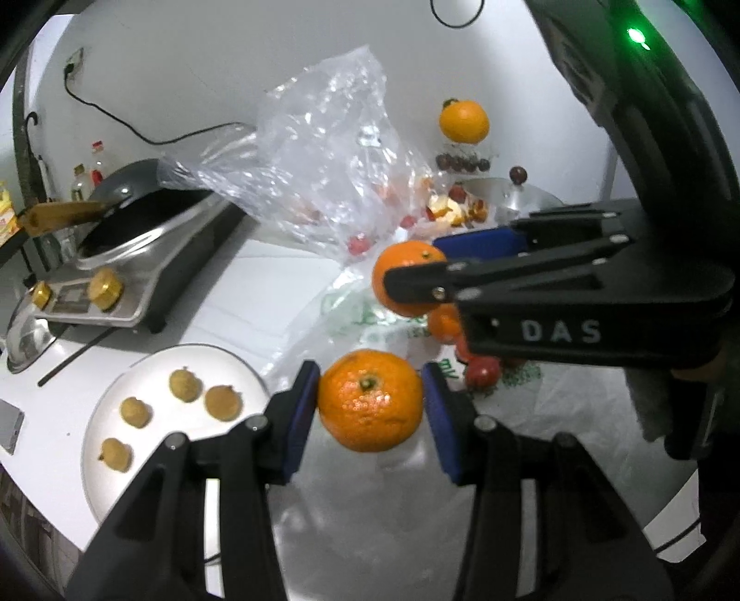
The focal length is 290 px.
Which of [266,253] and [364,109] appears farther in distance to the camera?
[266,253]

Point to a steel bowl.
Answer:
[25,340]

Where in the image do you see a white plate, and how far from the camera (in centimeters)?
(153, 370), 18.5 centimeters

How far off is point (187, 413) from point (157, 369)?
5.0cm

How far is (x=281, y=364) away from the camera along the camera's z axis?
0.689 feet

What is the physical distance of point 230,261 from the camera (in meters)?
0.370

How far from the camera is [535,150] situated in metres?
0.558

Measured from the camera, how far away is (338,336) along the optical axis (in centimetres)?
23.2

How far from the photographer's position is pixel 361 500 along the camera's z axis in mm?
138

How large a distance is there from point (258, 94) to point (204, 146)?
0.193 meters

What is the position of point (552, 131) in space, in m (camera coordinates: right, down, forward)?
(0.477, -0.434, 0.523)

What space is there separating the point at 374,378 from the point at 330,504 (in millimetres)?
102

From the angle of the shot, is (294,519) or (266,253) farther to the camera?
(266,253)

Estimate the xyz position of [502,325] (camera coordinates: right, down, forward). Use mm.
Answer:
(34, 7, 66)

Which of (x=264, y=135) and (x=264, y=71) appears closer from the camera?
(x=264, y=135)

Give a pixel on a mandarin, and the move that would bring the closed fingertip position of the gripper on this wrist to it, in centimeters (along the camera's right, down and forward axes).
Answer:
[370, 400], offset (0.1, 0.1, -3.3)

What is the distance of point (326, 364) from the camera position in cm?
21.4

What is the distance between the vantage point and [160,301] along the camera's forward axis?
0.249 m

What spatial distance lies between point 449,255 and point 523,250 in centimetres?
4.5

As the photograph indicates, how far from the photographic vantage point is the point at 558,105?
0.476 m
